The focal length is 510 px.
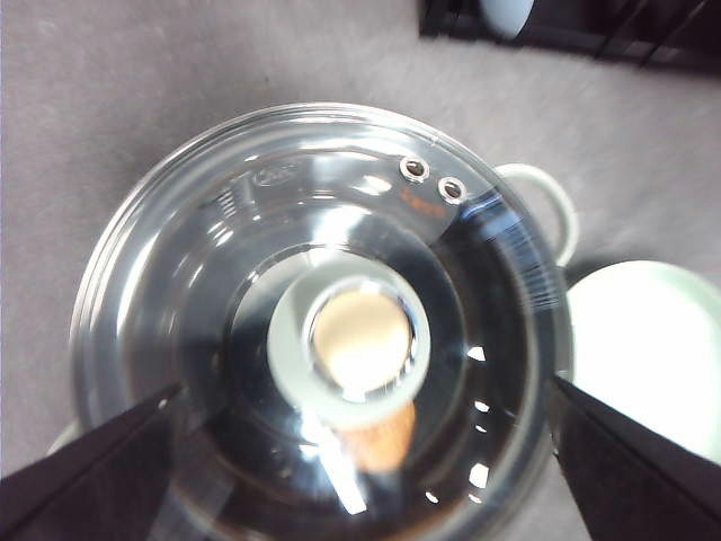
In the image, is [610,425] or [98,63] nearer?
[610,425]

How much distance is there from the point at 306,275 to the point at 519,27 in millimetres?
274

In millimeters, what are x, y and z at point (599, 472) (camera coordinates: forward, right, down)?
(99, 43, 39)

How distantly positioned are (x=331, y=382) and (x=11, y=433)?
0.915ft

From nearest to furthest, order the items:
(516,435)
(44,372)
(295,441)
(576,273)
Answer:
(516,435), (295,441), (44,372), (576,273)

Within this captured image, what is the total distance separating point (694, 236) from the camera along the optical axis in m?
0.466

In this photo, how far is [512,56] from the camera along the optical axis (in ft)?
1.526

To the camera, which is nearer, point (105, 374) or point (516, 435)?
point (105, 374)

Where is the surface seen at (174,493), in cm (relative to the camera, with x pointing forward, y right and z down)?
(23.7, -9.2, 10.3)

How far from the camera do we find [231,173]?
267mm

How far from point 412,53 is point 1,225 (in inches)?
13.68

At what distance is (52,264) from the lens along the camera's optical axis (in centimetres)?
36.5

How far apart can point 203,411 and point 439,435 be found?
0.490 feet

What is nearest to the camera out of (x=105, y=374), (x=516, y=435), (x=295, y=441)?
(x=105, y=374)

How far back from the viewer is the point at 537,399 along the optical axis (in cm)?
27.4

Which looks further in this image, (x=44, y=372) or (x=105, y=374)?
(x=44, y=372)

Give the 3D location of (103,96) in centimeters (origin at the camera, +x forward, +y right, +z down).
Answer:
(39.2, -20.7, -13.2)

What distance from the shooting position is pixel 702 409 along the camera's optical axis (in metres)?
0.431

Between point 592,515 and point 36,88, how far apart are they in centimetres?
44.9

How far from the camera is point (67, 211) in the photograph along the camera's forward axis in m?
0.373

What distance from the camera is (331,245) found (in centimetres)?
35.3

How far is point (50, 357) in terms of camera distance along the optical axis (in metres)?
0.355
